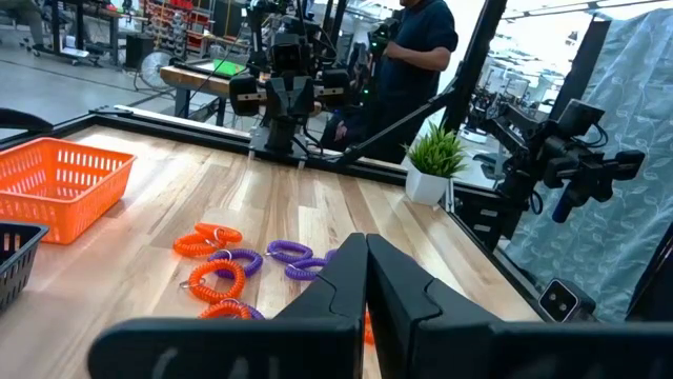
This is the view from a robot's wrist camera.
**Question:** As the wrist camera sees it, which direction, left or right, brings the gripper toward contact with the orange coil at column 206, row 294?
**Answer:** left

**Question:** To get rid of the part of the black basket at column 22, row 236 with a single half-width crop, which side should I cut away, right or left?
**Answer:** left

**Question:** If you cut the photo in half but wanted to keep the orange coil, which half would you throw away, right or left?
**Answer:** right

